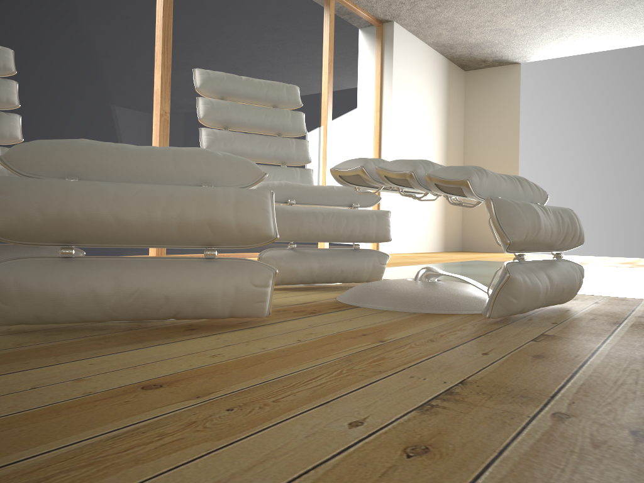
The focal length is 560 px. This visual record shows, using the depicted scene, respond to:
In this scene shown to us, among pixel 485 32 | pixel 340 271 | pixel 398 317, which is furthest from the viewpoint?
pixel 485 32

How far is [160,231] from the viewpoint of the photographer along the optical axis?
113 cm

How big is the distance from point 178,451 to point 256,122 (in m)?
2.26

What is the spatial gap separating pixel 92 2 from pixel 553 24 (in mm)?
4679

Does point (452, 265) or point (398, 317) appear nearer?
point (398, 317)

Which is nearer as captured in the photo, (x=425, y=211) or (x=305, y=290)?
(x=305, y=290)

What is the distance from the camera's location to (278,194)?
2022mm

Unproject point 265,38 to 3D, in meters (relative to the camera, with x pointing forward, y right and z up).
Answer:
(4.40, -0.45, 1.47)

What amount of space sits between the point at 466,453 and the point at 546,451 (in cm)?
8

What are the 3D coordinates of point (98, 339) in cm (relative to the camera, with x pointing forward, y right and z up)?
(103, -41, -21)

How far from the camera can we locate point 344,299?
1.67 metres

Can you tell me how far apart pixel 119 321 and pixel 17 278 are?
0.25 m

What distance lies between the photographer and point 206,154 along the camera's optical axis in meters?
1.29

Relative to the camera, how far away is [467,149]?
7.55 metres

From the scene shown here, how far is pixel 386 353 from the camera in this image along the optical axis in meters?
0.97

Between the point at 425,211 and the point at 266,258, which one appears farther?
the point at 425,211

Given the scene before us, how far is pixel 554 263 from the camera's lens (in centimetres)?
157

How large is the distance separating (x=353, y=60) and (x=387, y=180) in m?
4.21

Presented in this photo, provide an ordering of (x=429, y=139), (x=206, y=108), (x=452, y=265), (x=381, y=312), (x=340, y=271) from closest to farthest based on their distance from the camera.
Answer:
1. (x=381, y=312)
2. (x=340, y=271)
3. (x=206, y=108)
4. (x=452, y=265)
5. (x=429, y=139)

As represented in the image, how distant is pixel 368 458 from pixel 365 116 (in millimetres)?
5372

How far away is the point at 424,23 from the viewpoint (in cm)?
592

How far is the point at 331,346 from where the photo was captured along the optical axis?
102cm

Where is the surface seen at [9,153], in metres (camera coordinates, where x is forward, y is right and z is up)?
(1.14, -0.64, 0.15)
